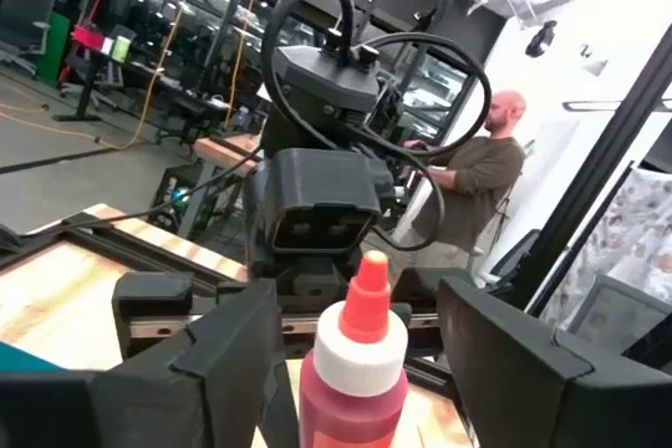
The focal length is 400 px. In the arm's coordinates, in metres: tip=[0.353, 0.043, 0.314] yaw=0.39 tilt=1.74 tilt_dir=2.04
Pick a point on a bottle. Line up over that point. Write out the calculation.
Bottle: at (354, 361)
Spot straight below the gripper: (361, 297)
Gap right in the picture ≈ 0.004 m
Gap up in the picture ≈ -0.006 m
Picture right, in the arm's axes = (cos(yaw), sin(yaw)) = (cos(0.39), sin(0.39)) = (0.925, 0.380)
Picture up, in the arm's axes = (-sin(yaw), cos(yaw)) = (-0.380, 0.925)
Move = gap right · picture right + gap up · picture up = 0.004 · (0.925, 0.380) + (-0.006) · (-0.380, 0.925) = (0.006, -0.004) m
Goal = tip + move = (0.353, 0.043) + (0.006, -0.004) = (0.359, 0.039) m
Length of the move = √(0.006² + (-0.004)²) = 0.007 m
Lined up before moving (within 0.02 m)? 0.007 < 0.02, so yes
